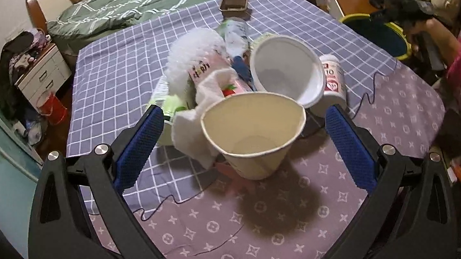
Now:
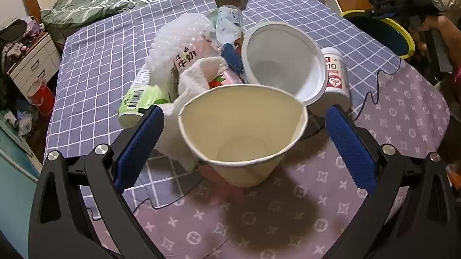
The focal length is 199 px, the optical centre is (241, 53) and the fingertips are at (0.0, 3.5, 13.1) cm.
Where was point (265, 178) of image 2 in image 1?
[273, 171]
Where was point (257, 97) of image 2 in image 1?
[264, 103]
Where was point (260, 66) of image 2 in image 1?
[266, 74]
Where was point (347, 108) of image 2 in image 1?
[345, 108]
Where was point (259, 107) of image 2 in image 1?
[266, 109]
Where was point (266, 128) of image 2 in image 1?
[273, 127]
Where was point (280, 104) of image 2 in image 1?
[284, 108]
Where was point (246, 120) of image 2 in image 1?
[256, 121]
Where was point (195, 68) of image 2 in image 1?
[211, 79]
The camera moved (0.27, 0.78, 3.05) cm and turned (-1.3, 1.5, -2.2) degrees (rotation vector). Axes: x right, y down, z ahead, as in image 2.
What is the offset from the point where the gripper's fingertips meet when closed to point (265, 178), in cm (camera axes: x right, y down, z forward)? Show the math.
In image 1: (273, 171)
Lens distortion: large, but it has little effect on this depth
With the camera's turn undone = (273, 171) rotated by (1.3, -1.5, 2.2) degrees = (263, 166)
Parallax in y = 166 - 178 = -12 px
Pixels from centre = 166 - 53 = 113 px
Depth = (focal length * move down - pixels from centre * move ahead) / parallax = (199 * 0.78 - 113 * 3.05) / (-12) = (155.22 - 344.65) / (-12) = -189.43 / (-12) = 15.8 cm
Right of the camera ≈ 2.2 cm
Down from the camera ≈ 11.7 cm
From the fingertips = (right, down, depth) - fingertips = (2.2, 11.7, 15.8) - (0.0, 3.5, 13.1) = (2.2, 8.2, 2.7) cm
If I closed now, would that point be between the fingertips? no
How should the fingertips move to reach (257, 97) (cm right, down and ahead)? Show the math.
In image 1: (264, 103)
Lens distortion: small
With the camera's turn undone = (264, 103) rotated by (1.3, -1.5, 2.2) degrees = (257, 99)
Parallax in y = 99 - 97 = 2 px, too small to triangulate
Depth by eye ≈ 14.4 cm
Right of the camera = (x - centre x) * depth / focal length = (257 - 241) * 14.4 / 199 = 1.2 cm
Down from the camera = (y - centre y) * depth / focal length = (97 - 53) * 14.4 / 199 = 3.2 cm
From the fingertips = (right, down, depth) - fingertips = (1.2, 3.2, 14.4) - (0.0, 3.5, 13.1) = (1.2, -0.3, 1.3) cm
If I closed now, would that point be between the fingertips? maybe
